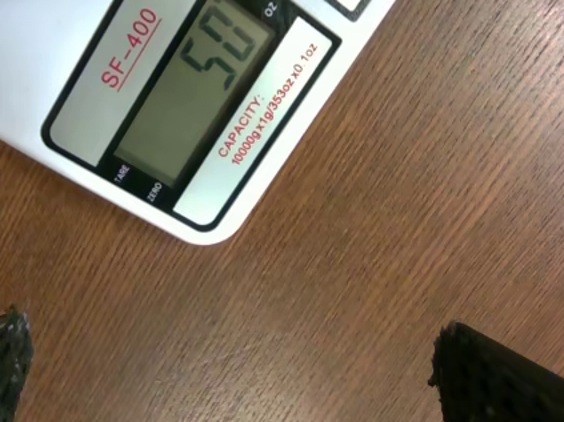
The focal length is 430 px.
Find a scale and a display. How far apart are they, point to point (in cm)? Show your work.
Scale: at (150, 63), depth ≈ 11.5 cm
Display: at (218, 55), depth ≈ 11.7 cm
Difference in the image plane ≈ 1.8 cm
Depth difference = 11.7 − 11.5 = 0.2 cm
Straight-line distance = √(difference in the image plane² + depth difference²) = √(1.8² + 0.2²) = 1.8 cm
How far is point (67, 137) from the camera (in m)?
0.117
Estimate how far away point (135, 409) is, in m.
0.161
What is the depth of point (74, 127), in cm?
11.6
